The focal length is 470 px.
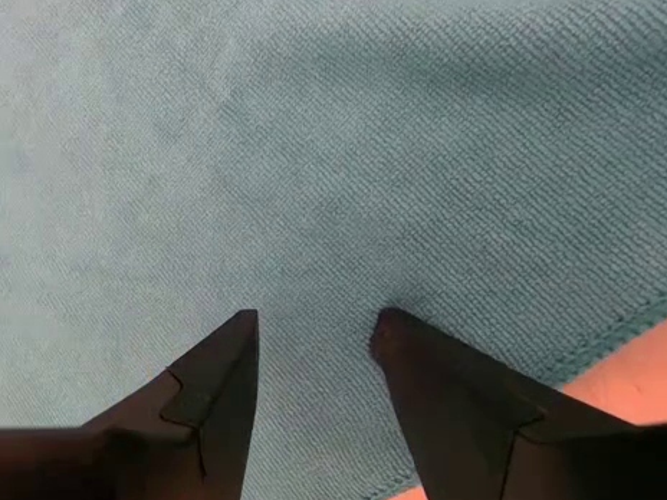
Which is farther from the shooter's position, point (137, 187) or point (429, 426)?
point (137, 187)

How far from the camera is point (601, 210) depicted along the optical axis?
0.319 ft

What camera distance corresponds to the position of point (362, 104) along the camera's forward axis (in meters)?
0.107

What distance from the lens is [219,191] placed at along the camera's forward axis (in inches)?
4.63

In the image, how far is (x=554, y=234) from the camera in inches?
3.93

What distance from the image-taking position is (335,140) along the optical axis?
0.358 ft

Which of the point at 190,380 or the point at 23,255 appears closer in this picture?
the point at 190,380

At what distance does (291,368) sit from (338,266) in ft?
0.098

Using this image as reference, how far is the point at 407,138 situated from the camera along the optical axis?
105 mm

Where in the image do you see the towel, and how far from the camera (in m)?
(259, 153), 0.114 m

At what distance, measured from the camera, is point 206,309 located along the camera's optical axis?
0.123 metres

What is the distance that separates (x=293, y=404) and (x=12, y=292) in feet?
0.321

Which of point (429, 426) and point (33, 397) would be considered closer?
point (429, 426)

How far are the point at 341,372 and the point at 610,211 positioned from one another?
67 mm

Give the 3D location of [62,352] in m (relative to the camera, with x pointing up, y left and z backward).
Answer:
(-0.032, 0.084, -0.136)

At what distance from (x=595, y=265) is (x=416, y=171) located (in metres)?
0.040

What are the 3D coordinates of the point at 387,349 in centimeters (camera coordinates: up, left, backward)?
(-2.2, -1.2, -10.4)

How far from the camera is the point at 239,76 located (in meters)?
0.113
